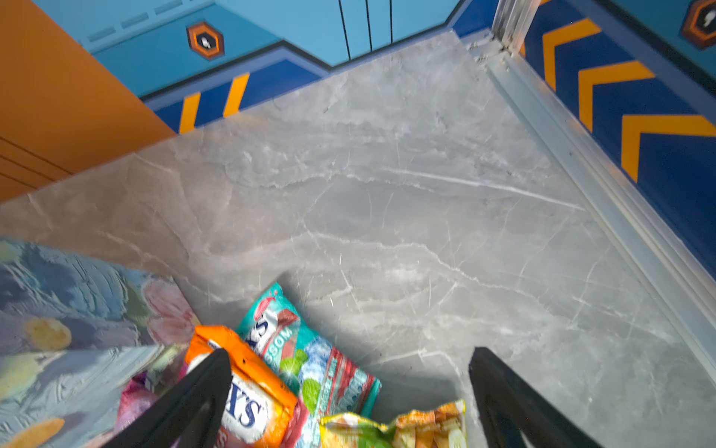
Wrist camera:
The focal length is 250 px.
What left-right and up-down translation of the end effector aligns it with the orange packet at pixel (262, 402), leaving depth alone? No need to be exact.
Left: 8 centimetres; down: 15 centimetres.

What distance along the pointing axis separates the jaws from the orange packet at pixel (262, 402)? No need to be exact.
Approx. 7 centimetres.

